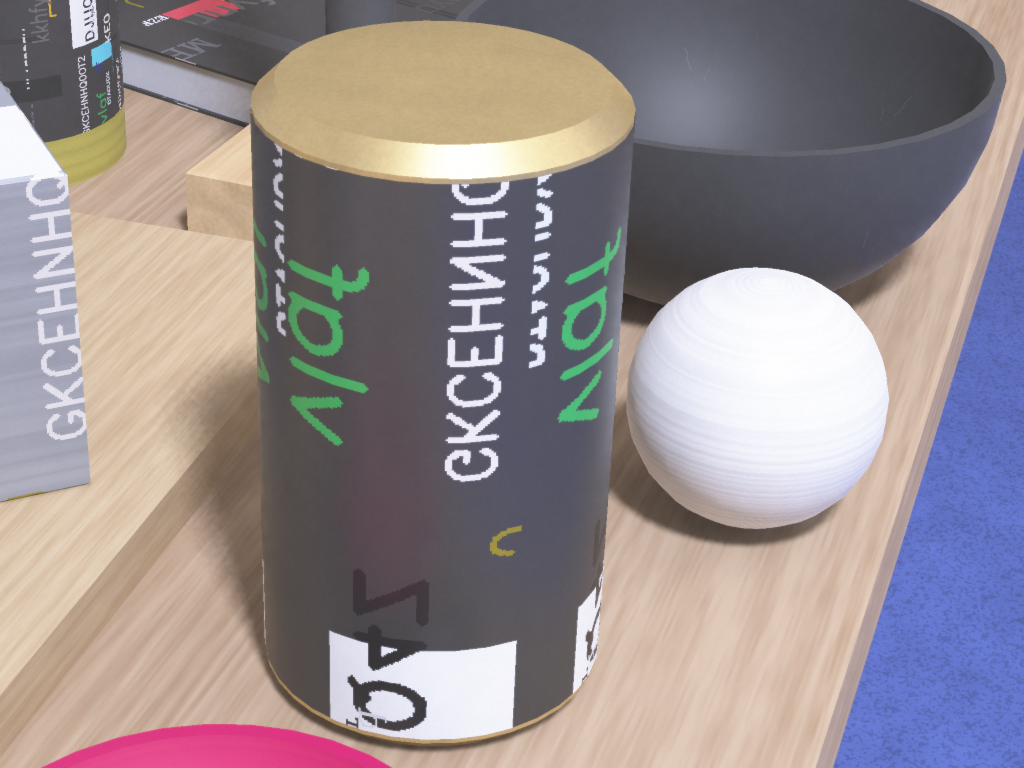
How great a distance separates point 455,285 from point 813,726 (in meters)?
0.123

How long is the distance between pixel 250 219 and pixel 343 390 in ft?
0.726

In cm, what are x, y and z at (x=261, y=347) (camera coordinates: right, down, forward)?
(-4.4, -0.6, 36.5)

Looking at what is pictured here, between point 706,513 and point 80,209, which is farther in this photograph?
point 80,209

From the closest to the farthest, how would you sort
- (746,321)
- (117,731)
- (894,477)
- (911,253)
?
1. (117,731)
2. (746,321)
3. (894,477)
4. (911,253)

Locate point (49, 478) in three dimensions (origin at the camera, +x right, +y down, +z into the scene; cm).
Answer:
(-9.7, 2.0, 43.2)

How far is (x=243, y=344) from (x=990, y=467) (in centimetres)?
146.0

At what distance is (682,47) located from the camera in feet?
2.005

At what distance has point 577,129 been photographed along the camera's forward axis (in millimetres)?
336

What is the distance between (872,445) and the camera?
1.430 ft

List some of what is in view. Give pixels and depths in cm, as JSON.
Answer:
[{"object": "ball", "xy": [757, 398], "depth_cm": 42.1}]

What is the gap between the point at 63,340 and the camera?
418 mm

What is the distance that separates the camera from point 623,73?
1.994ft

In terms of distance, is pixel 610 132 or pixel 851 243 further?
pixel 851 243

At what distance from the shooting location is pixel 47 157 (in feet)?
1.335

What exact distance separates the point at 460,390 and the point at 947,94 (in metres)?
0.271

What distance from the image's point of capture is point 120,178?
0.607 metres

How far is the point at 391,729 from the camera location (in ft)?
1.248
